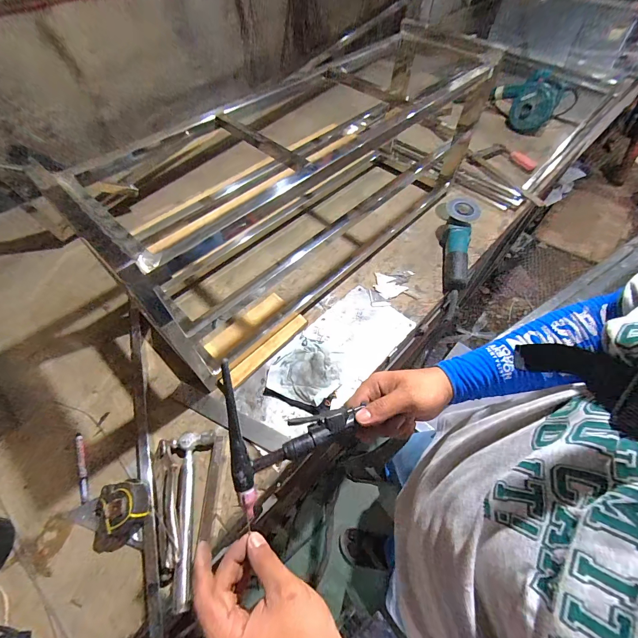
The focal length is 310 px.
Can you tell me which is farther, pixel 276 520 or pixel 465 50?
pixel 276 520

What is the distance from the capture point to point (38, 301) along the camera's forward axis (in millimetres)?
815

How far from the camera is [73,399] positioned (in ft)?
2.23

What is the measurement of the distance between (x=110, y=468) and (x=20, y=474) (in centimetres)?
16.9

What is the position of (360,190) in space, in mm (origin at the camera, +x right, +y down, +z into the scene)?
(148, -455, 1112)

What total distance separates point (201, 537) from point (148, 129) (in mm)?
1609

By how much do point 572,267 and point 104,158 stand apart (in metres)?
2.71

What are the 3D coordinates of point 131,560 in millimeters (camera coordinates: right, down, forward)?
(-318, 410, 535)

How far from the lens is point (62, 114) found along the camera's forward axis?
1.29m

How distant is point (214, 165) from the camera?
3.357ft

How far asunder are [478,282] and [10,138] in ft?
7.40

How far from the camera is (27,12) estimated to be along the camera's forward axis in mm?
1030

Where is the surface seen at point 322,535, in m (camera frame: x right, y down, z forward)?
(0.012, 0.810, 1.179)

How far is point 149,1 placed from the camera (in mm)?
1210

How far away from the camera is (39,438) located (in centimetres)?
63.5

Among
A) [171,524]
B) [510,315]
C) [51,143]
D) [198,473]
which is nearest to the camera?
[171,524]

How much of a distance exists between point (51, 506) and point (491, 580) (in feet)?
2.35

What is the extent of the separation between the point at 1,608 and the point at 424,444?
774 mm

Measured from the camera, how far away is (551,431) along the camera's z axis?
252mm

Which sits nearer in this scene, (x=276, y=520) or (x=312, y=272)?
(x=312, y=272)

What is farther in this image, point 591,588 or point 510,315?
point 510,315

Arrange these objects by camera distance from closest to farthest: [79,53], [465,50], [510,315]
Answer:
[465,50], [79,53], [510,315]

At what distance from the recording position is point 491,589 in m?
0.25
